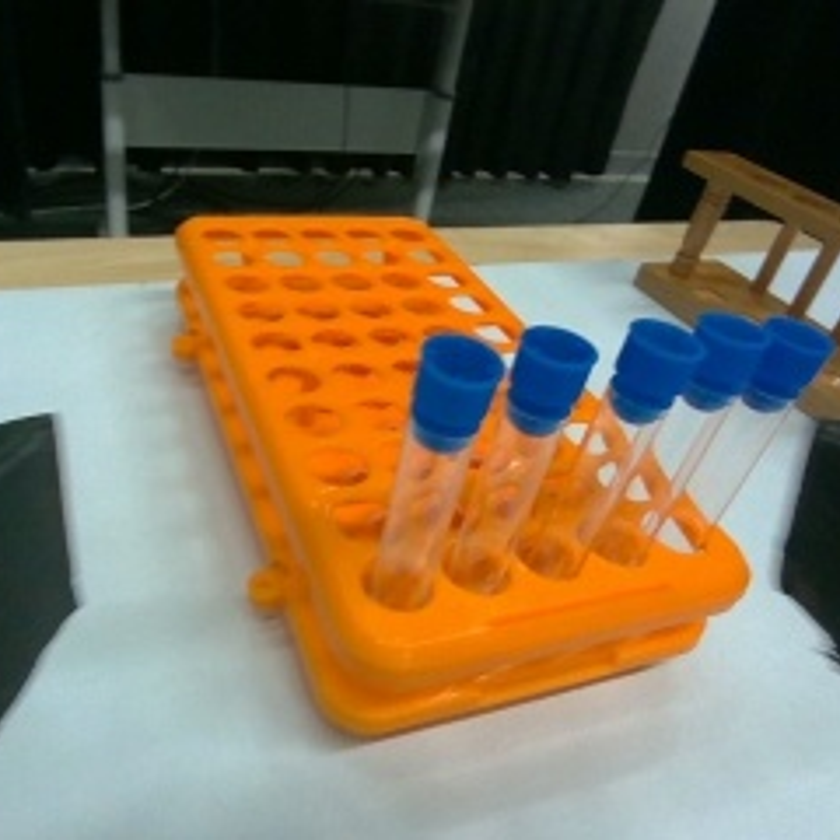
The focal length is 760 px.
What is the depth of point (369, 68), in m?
2.13
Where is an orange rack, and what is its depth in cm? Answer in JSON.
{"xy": [313, 292], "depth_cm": 30.7}
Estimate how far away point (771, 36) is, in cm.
130.4
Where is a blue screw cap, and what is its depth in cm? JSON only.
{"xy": [659, 358], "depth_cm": 15.8}
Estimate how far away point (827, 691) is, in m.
0.24
